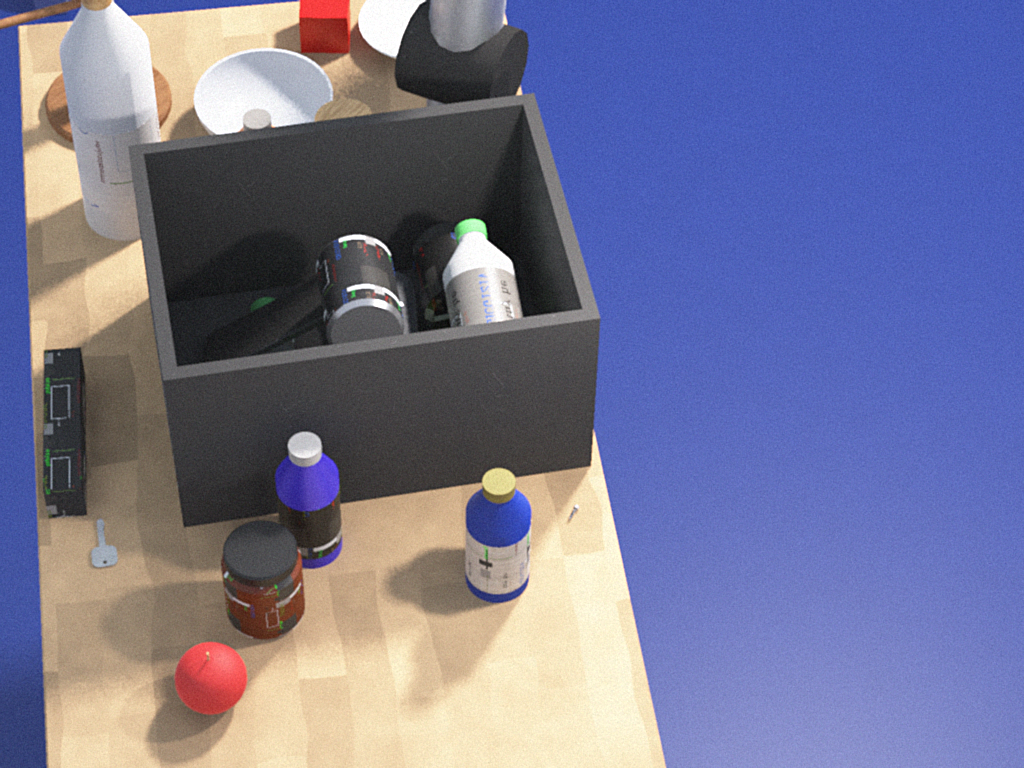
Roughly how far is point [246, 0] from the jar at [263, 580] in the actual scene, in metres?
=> 2.18 m.
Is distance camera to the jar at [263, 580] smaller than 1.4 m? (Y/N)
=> N.
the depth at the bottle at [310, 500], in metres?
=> 2.39 m.
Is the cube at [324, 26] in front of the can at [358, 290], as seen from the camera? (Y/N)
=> N.
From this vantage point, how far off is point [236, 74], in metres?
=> 2.87 m.
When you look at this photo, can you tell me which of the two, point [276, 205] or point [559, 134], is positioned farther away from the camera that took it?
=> Point [559, 134].
